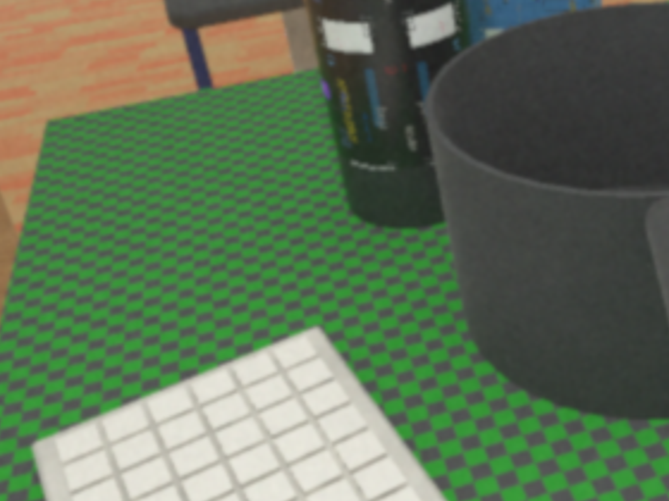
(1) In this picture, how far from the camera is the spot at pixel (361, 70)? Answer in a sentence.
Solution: The camera sees the spot at pixel (361, 70) at a depth of 0.536 m.
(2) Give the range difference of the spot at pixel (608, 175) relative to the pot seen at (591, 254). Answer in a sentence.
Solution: In this image, the spot at pixel (608, 175) is behind the pot seen at (591, 254) by roughly 0.188 m.
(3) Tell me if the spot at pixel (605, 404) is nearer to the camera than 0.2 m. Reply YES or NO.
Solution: NO
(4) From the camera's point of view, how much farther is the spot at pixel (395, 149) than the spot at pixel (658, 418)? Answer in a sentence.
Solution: The distance from the camera to the spot at pixel (395, 149) exceeds that to the spot at pixel (658, 418) by 0.138 m.
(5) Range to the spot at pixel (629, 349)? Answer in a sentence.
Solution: The spot at pixel (629, 349) lies at roughly 0.401 m from the camera.
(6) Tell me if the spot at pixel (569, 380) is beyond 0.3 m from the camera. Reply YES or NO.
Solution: YES
